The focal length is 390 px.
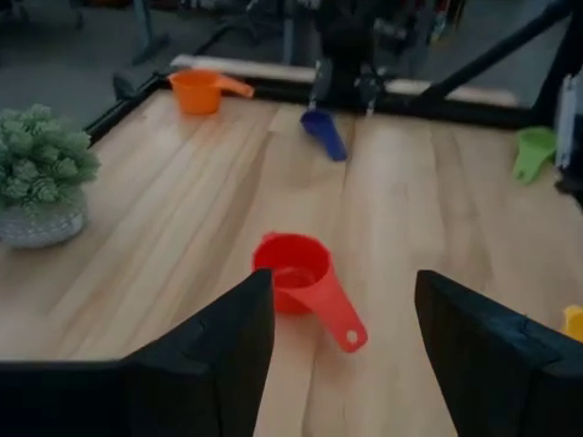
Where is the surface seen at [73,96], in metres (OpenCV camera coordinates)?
(-1.478, -0.830, 2.758)

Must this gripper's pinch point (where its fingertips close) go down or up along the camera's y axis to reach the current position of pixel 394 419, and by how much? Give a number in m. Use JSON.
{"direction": "down", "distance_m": 0.143}

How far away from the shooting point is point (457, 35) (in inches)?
135.48

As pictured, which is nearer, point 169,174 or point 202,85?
point 169,174

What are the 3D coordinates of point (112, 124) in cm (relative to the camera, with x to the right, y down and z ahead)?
(-29.5, -15.5, 66.7)

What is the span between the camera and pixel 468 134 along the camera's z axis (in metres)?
0.688

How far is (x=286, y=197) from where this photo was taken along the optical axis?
1.753 ft

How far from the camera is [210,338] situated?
0.066 m

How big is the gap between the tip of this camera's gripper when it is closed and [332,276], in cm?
25.7

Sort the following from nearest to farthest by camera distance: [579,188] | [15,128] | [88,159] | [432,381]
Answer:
[432,381]
[15,128]
[88,159]
[579,188]

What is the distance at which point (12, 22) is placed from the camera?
3.907 meters

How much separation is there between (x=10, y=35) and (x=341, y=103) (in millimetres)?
4133

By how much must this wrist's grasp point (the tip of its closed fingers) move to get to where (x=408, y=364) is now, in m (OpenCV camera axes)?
(0.089, 0.113, 0.240)

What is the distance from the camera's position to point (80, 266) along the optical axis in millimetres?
433

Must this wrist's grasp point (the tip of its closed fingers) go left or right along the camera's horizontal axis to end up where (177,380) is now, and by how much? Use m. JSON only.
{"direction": "left", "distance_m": 0.030}

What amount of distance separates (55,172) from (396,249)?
37.2cm

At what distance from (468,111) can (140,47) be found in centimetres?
349.5

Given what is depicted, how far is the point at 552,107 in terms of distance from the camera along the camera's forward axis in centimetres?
66.2

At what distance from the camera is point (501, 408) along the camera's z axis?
6.5 cm

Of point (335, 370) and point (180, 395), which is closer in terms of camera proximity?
point (180, 395)

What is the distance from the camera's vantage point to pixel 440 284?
9.3 centimetres

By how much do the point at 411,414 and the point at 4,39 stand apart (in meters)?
4.478

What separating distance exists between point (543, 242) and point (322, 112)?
40.2cm

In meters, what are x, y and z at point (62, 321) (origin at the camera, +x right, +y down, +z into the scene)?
(-0.215, 0.097, 0.381)

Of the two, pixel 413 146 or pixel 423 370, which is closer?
pixel 423 370

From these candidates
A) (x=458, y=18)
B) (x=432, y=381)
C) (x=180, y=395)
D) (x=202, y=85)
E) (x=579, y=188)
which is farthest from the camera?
(x=458, y=18)

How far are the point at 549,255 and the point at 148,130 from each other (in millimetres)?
615
